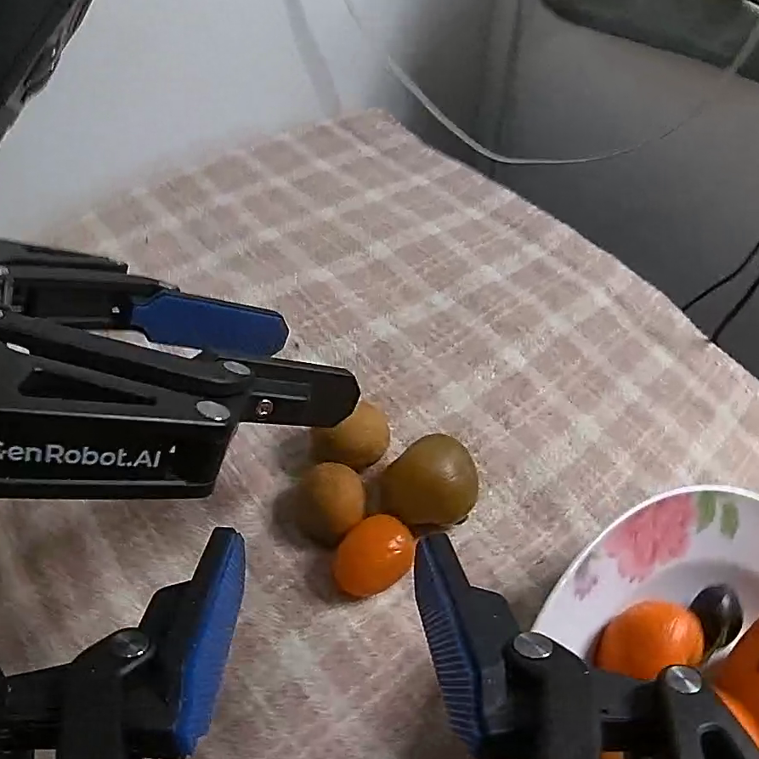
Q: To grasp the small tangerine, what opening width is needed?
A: roughly 3.0 centimeters
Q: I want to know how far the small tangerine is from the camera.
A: roughly 16.0 centimeters
